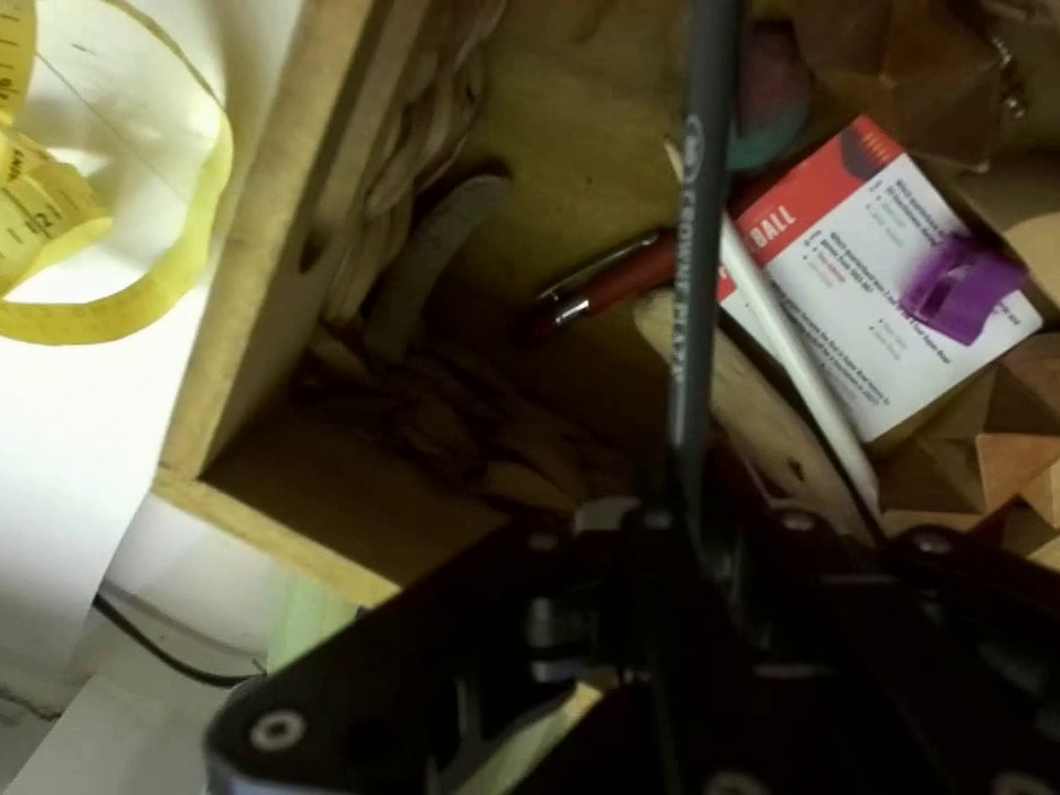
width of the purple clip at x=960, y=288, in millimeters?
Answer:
Something like 22mm.
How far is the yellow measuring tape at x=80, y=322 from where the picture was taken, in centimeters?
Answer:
Estimated at 25.8cm.
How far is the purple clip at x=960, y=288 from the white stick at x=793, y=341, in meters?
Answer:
Looks like 0.046m.
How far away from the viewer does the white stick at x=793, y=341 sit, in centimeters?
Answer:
Roughly 24.0cm.
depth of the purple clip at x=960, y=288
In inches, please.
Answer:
About 8.8in.
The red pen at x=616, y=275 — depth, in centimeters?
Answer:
It's roughly 24.5cm from the lens.
